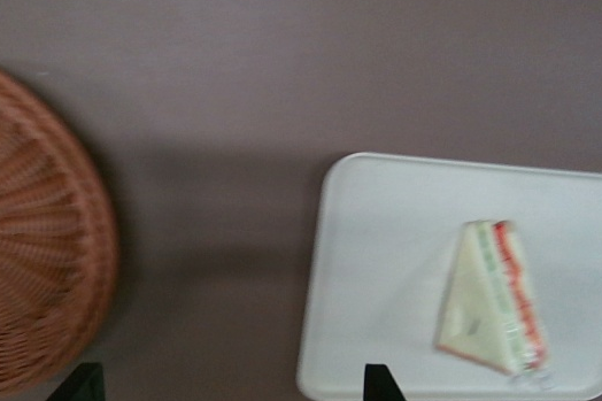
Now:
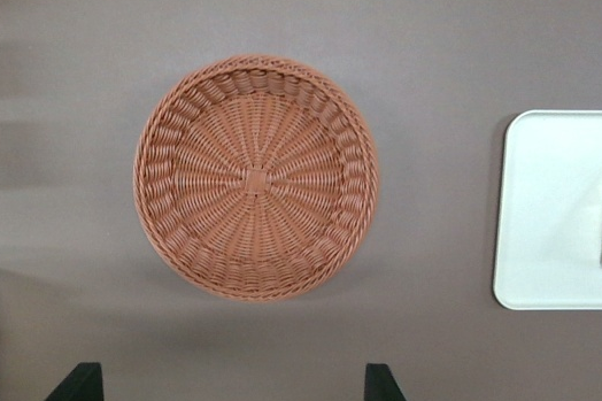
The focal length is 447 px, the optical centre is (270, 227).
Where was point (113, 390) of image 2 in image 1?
out of view
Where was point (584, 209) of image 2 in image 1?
[421, 282]
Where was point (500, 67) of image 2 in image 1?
[323, 83]
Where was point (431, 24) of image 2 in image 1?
[222, 7]
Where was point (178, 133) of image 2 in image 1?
out of view
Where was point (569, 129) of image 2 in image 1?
[411, 178]
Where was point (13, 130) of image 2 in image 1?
out of view
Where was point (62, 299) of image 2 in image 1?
out of view
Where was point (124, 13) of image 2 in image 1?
out of view
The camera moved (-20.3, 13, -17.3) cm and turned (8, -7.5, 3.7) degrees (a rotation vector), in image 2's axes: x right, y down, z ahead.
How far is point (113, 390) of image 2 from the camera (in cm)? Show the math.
Match in image 1: out of view, so can't triangulate
Depth by eye ~ 62.6 cm
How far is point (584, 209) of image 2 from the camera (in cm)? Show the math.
Match in image 1: (421, 282)
Lens distortion: small
Corrected for the turn = (421, 282) rotated by (-8, 7.5, -3.7) degrees = (501, 339)
Parallax in y = 339 - 209 = 130 px
Pixels from centre = 339 - 227 = 112 px
Depth = (focal length * move down - pixels from centre * move ahead) / parallax = (447 * 13 - 112 * (-17.3)) / 130 = (5811 - (-1937.6)) / 130 = 7748.6 / 130 = 59.6 cm
